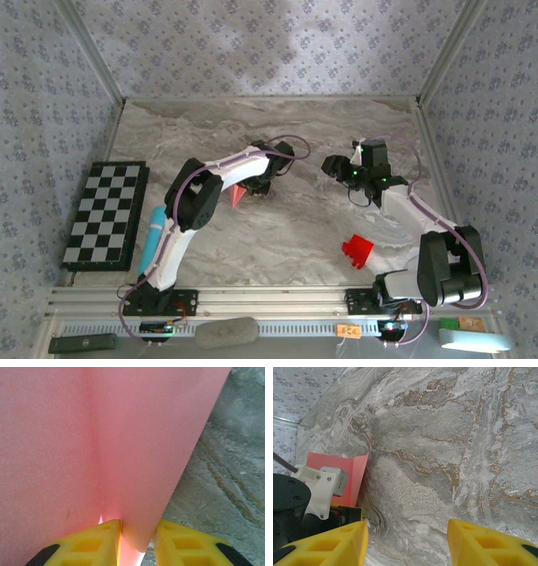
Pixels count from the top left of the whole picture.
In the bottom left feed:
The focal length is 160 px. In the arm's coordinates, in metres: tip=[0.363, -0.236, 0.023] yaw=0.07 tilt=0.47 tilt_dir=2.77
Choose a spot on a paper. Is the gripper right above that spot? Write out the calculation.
Paper: at (124, 441)
Spot straight below the gripper: (136, 527)
Offset right in the image ≈ -0.005 m
Offset up in the image ≈ 0.048 m
Image right, in the arm's axes = (cos(yaw), sin(yaw)) = (cos(0.07), sin(0.07)) = (0.998, 0.070)
Image up, in the arm's axes = (-sin(yaw), cos(yaw)) = (-0.070, 0.998)
Move = offset right × image right + offset up × image up = -0.005 × (0.998, 0.070) + 0.048 × (-0.070, 0.998) = (-0.008, 0.048) m
Target = tip + move = (0.363, -0.236) + (-0.008, 0.048) = (0.355, -0.188) m
Distance to move = √((-0.008)² + 0.048²) = 0.049 m
Lined up (within 0.02 m)? 0.049 ≥ 0.02, so no
